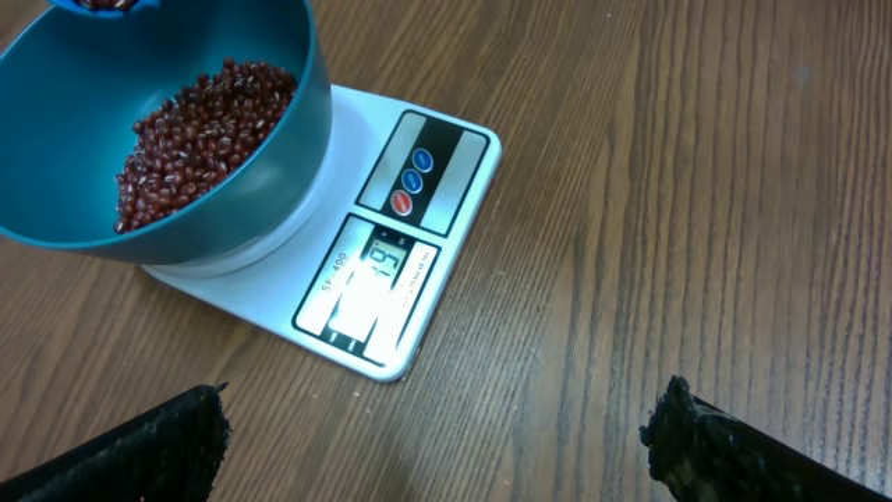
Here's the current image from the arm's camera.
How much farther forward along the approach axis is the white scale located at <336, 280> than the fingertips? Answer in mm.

135

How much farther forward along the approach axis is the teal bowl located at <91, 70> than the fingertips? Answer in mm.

195

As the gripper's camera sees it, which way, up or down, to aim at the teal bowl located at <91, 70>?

up

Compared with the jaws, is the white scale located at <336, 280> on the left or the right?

left

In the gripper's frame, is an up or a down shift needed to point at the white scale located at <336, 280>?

down

